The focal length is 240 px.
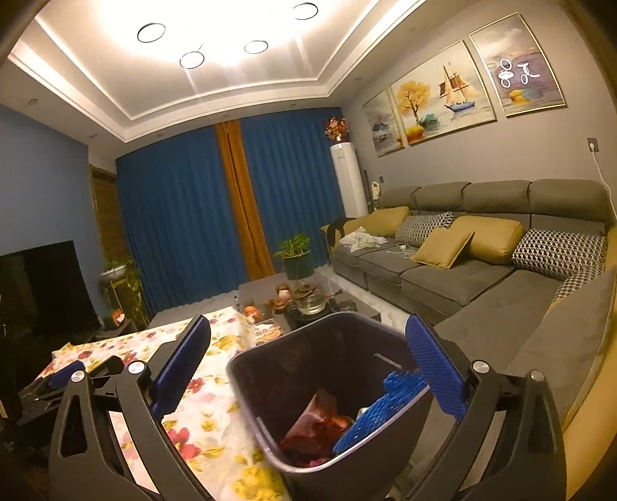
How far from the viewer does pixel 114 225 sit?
231.8cm

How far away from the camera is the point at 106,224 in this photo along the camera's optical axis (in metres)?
2.10

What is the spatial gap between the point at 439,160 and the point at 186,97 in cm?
286.5

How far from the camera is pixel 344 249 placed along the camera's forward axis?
2.35m

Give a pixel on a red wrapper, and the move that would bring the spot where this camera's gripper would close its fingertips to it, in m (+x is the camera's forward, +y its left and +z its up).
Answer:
(316, 419), offset (0.203, -0.013, -0.248)

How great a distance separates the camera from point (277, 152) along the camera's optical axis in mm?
3060

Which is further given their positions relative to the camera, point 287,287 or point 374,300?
point 374,300

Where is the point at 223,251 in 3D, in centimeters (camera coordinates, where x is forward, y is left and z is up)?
(301.6, 110.0, 0.4)

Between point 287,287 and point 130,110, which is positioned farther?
point 130,110

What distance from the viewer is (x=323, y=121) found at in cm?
316.2

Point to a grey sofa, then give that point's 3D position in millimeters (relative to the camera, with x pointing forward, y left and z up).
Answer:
(462, 265), at (1264, -972, -85)

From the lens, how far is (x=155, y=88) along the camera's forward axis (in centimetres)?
166.2

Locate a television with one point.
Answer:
(42,293)

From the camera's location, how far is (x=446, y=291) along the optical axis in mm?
1106

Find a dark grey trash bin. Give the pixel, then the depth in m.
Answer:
(270, 385), 0.318 m

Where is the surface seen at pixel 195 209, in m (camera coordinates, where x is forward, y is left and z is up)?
(2.848, 1.466, 0.563)

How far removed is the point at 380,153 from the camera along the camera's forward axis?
2747mm

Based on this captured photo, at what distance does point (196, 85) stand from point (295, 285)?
7.969ft

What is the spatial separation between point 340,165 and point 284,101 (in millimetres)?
1173

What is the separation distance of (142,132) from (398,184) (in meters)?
3.25

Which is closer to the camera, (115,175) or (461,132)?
(461,132)
